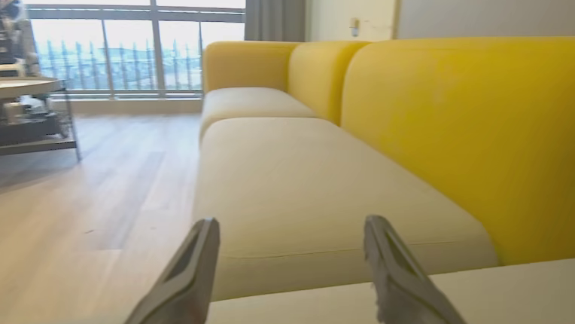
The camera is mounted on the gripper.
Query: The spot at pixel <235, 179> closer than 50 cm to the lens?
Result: no
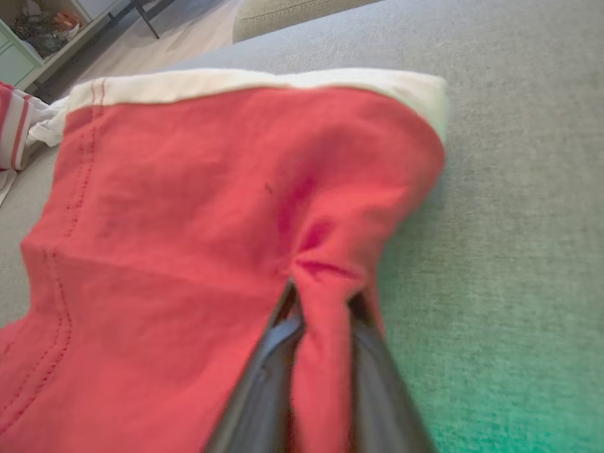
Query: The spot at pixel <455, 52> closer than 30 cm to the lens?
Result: yes
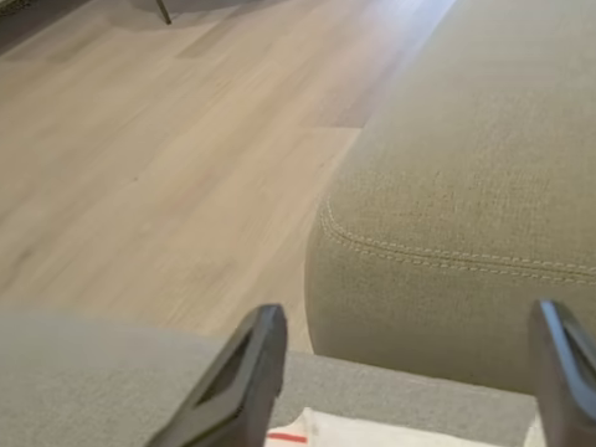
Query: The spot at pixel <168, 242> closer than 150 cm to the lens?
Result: yes
